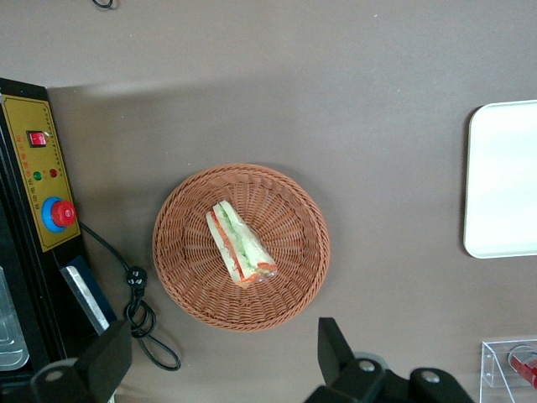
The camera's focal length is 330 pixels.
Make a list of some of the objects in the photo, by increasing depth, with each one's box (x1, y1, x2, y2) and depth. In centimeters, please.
1. wrapped sandwich: [206, 201, 277, 288], 47.8 cm
2. white tray: [464, 101, 537, 259], 56.7 cm
3. round wicker basket: [153, 164, 330, 332], 59.2 cm
4. clear plastic container: [480, 338, 537, 403], 63.7 cm

